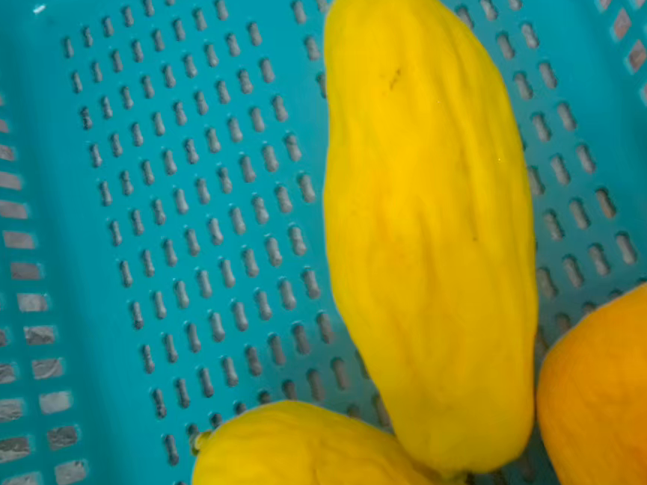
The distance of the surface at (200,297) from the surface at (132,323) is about 2.7 centimeters.
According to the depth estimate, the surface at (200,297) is 19.5 centimeters from the camera.
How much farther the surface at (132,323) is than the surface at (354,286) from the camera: 6.9 centimeters.
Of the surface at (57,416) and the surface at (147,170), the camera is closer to the surface at (57,416).
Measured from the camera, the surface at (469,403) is 12.3 centimeters away.
